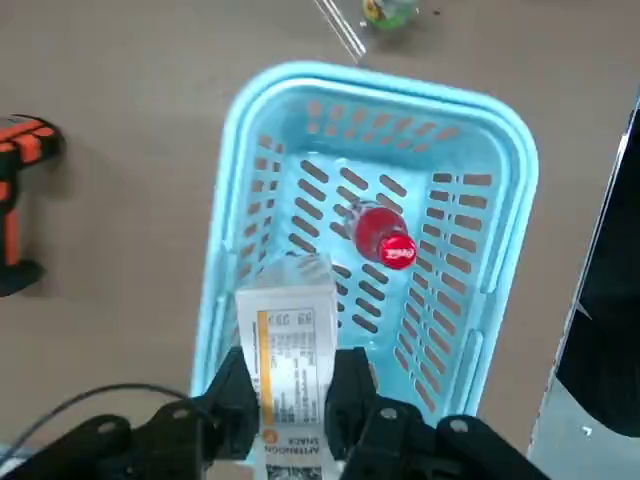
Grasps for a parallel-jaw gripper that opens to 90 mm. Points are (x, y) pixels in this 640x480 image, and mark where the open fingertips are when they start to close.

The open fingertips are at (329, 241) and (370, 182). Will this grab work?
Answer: No

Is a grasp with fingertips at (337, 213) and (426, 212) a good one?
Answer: No

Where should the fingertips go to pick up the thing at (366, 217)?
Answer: [[362, 263], [407, 214]]

